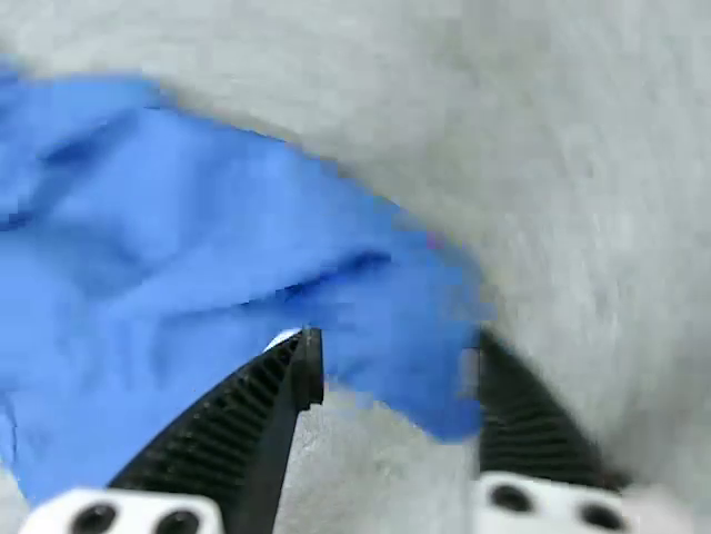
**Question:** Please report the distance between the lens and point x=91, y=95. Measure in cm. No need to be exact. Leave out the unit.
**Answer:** 27

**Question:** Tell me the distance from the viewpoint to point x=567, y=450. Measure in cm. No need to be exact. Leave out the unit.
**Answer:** 8

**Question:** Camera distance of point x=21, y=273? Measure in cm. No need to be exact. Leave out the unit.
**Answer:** 26

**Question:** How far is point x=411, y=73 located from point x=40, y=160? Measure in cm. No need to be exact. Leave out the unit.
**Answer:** 20

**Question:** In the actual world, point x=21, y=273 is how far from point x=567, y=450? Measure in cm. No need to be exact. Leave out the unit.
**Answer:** 27

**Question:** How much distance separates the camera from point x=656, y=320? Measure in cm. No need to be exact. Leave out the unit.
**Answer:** 30

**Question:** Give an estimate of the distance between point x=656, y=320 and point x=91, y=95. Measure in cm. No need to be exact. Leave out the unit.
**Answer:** 34

